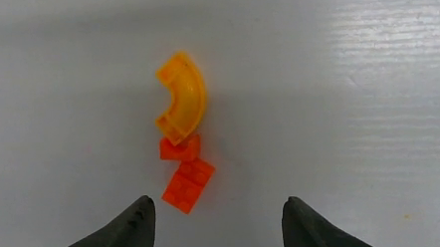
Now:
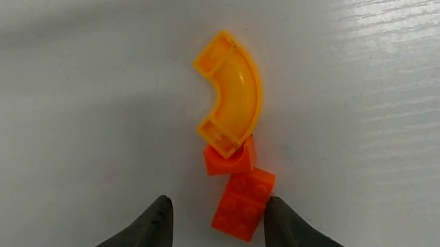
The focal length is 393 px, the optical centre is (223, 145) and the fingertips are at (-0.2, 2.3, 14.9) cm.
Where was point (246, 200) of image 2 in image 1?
[188, 182]
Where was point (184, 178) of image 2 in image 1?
[141, 160]
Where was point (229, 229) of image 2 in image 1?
[174, 203]
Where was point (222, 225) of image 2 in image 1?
[169, 199]
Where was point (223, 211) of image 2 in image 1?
[171, 189]
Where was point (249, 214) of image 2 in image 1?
[190, 193]
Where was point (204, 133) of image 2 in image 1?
[159, 126]
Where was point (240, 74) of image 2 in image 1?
[189, 85]
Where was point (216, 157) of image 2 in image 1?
[168, 146]
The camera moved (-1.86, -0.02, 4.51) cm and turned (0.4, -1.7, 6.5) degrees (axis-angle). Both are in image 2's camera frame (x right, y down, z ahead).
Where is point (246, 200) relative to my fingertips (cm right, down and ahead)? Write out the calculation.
Match in image 1: (188, 182)
Lens distortion: small
Without the rotation = (188, 182) rotated by (-0.4, 1.7, -6.5) degrees = (204, 188)
Disparity in x = 204 - 246 = -42 px
Pixels from centre = 204 - 223 = -19 px
Depth = (focal length · move right - pixels from centre · move ahead) / disparity = (393 · (-1.86) - (-19) · 4.51) / (-42) = (-730.98 - (-85.69)) / (-42) = -645.29 / (-42) = 15.4 cm
Right of the camera = (x - centre x) · depth / focal length = (246 - 223) · 15.4 / 393 = 0.9 cm
Down from the camera = (y - centre y) · depth / focal length = (200 - 145) · 15.4 / 393 = 2.2 cm
From the fingertips = (right, down, depth) - fingertips = (0.9, 2.2, 15.4) - (-0.2, 2.3, 14.9) = (1.1, -0.1, 0.5) cm
Would closing now pinch that exact spot? yes
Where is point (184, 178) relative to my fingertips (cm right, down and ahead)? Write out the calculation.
Match in image 1: (141, 160)
Lens distortion: small
Without the rotation = (141, 160) rotated by (-0.4, 1.7, -6.5) degrees = (155, 171)
Disparity in x = 155 - 184 = -29 px
Pixels from centre = 155 - 223 = -68 px
Depth = (focal length · move right - pixels from centre · move ahead) / disparity = (393 · (-1.86) - (-68) · 4.51) / (-29) = (-730.98 - (-306.68)) / (-29) = -424.3 / (-29) = 14.6 cm
Right of the camera = (x - centre x) · depth / focal length = (184 - 223) · 14.6 / 393 = -1.4 cm
Down from the camera = (y - centre y) · depth / focal length = (178 - 145) · 14.6 / 393 = 1.2 cm
From the fingertips = (right, down, depth) - fingertips = (-1.4, 1.2, 14.6) - (-0.2, 2.3, 14.9) = (-1.2, -1.1, -0.3) cm
Would closing now pinch that exact spot? maybe
